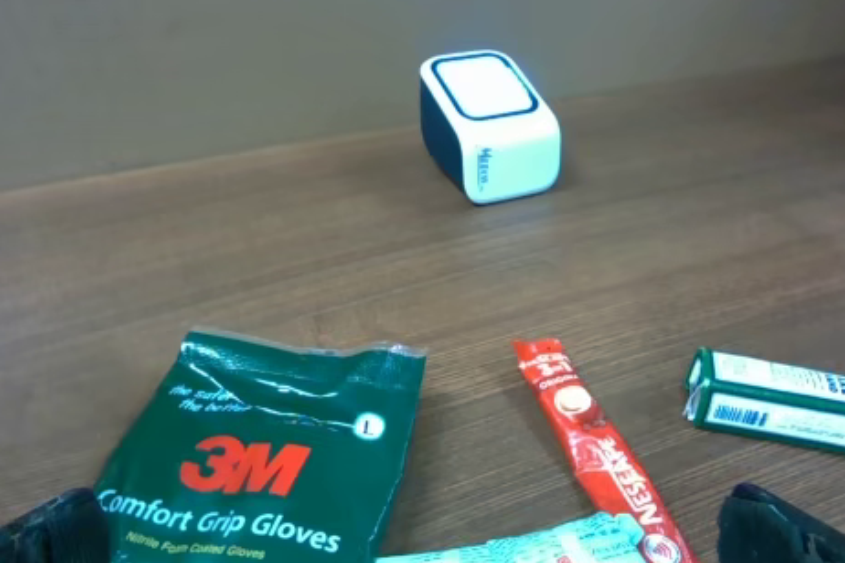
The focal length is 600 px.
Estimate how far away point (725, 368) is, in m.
0.290
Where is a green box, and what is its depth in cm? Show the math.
Location: (758, 399)
Edge pixels: (797, 443), (812, 369)
Apparent size = √((812 - 797)² + (443 - 369)²) = 76 px
Real size ≈ 3.6 cm
Distance = focal length × real size / apparent size = 600 × 3.6 / 76 = 28.4 cm
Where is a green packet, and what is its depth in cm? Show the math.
Location: (246, 488)
Edge pixels: (100, 481), (392, 500)
Apparent size = √((392 - 100)² + (500 - 481)²) = 293 px
Real size ≈ 13.2 cm
Distance = focal length × real size / apparent size = 600 × 13.2 / 293 = 27.0 cm
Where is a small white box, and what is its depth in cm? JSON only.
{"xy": [485, 116], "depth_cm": 46.7}
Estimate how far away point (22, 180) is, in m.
0.526
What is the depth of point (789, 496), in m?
0.269
